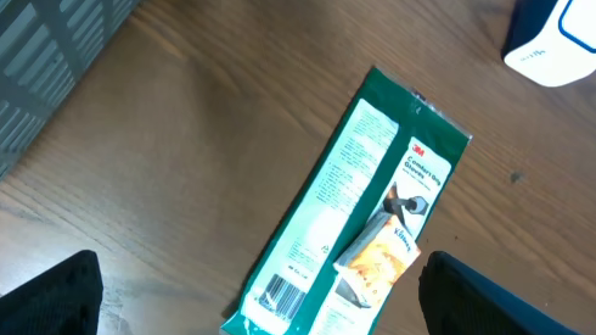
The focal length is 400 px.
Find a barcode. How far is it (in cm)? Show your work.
Position in the image: (282, 296)
Edges: (266, 288), (298, 309)
Apparent size = sqrt((298 - 266)^2 + (309 - 288)^2) = 38 px
Real size ≈ 3.6 cm
Depth = focal length * real size / apparent size = 400 * 3.6 / 38 = 37.9 cm
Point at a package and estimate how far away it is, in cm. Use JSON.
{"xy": [397, 144], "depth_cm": 41.5}
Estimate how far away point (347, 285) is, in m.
0.38
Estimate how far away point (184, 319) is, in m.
0.35
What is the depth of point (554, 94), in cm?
50.1
